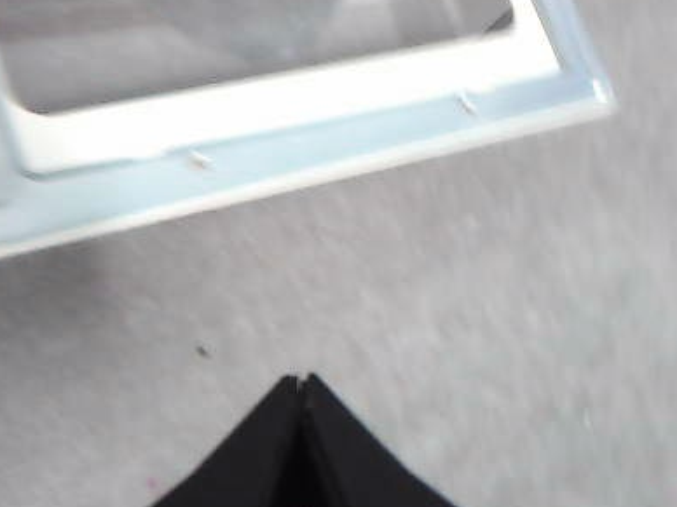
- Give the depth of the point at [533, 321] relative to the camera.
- Around 37.3 cm.
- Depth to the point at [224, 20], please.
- That's 33.8 cm.
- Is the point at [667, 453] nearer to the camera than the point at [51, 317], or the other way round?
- The point at [51, 317] is nearer the lens.
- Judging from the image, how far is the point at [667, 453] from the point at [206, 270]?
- Approximately 24.1 cm.
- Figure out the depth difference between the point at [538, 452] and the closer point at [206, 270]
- My estimate is 5.0 cm.
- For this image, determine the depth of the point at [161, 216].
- It's about 25.6 cm away.
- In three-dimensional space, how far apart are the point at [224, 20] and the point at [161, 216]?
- My estimate is 12.1 cm.
